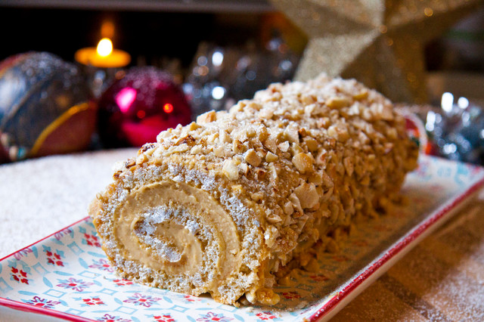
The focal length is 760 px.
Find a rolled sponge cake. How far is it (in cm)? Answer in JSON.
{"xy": [252, 187], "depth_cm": 37.0}
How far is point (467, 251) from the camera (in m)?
0.470
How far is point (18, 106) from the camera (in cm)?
55.7
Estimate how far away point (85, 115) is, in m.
0.592
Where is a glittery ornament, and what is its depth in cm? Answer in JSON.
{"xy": [141, 107], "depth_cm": 58.0}
